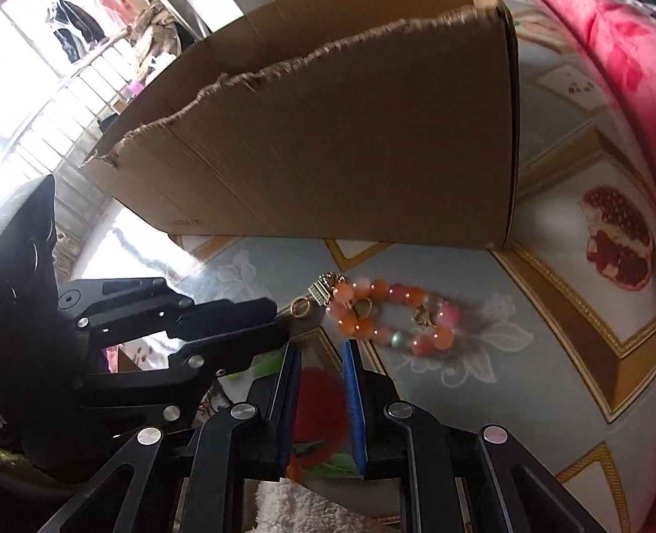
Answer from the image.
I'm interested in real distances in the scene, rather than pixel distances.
line length the spot at (330, 213) to the spot at (443, 270): 6.6 centimetres
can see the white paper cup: N
the box at pixel (340, 148)–the spot at (206, 186) distance: 9.1 centimetres
Distance (the spot at (516, 355), the spot at (401, 62)): 12.4 centimetres
